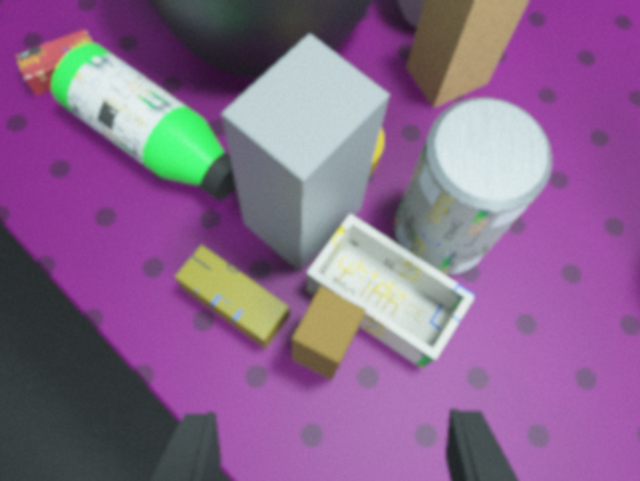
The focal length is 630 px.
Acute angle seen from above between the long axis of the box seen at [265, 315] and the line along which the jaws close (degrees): 36
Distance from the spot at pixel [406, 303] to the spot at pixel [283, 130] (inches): 7
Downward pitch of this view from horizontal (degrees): 70
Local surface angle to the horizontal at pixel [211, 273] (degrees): 0
